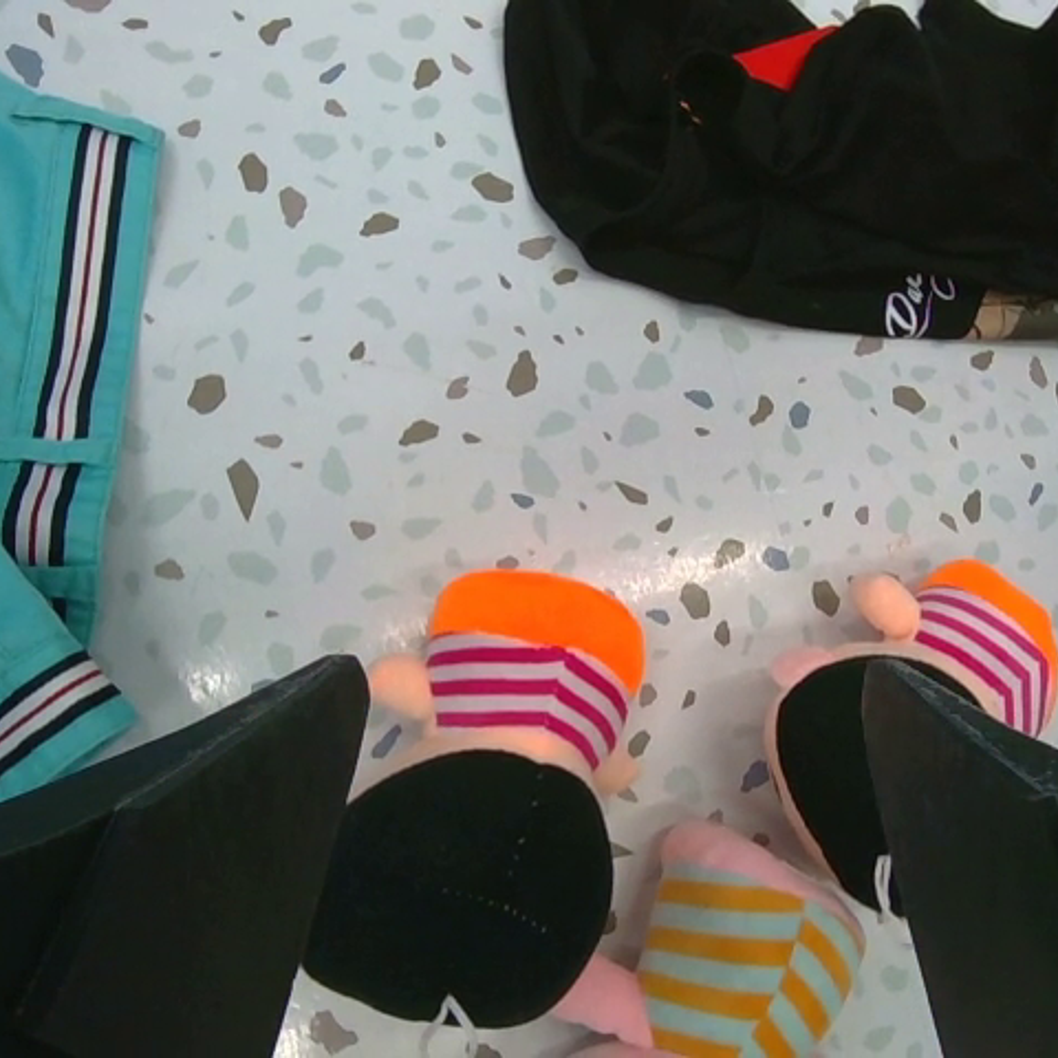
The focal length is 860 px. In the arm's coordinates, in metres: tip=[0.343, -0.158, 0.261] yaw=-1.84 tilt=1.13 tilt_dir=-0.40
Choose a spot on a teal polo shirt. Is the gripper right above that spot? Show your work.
Teal polo shirt: at (18, 397)
Spot straight below the gripper: (499, 726)
Offset right in the image ≈ -0.191 m
Offset up in the image ≈ 0.127 m
Image right, in the arm's axes = (cos(yaw), sin(yaw)) = (cos(-1.84), sin(-1.84)) = (-0.266, -0.964)
Image up, in the arm's axes = (-sin(yaw), cos(yaw)) = (0.964, -0.266)
Move = offset right × image right + offset up × image up = -0.191 × (-0.266, -0.964) + 0.127 × (0.964, -0.266) = (0.173, 0.150) m
Target = tip + move = (0.343, -0.158) + (0.173, 0.150) = (0.516, -0.008) m
Distance to move = √(0.173² + 0.150²) = 0.229 m
Lined up (within 0.02 m)? 0.229 ≥ 0.02, so no
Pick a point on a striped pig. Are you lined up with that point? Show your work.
Striped pig: at (757, 970)
Spot straight below the gripper: (499, 726)
Offset right in the image ≈ 0.097 m
Offset up in the image ≈ -0.087 m
Image right, in the arm's axes = (cos(yaw), sin(yaw)) = (cos(-1.84), sin(-1.84)) = (-0.266, -0.964)
Image up, in the arm's axes = (-sin(yaw), cos(yaw)) = (0.964, -0.266)
Move = offset right × image right + offset up × image up = 0.097 × (-0.266, -0.964) + (-0.087) × (0.964, -0.266) = (-0.110, -0.070) m
Target = tip + move = (0.343, -0.158) + (-0.110, -0.070) = (0.233, -0.228) m
Distance to move = √((-0.110)² + (-0.070)²) = 0.130 m
Lined up (within 0.02 m)? 0.130 ≥ 0.02, so no
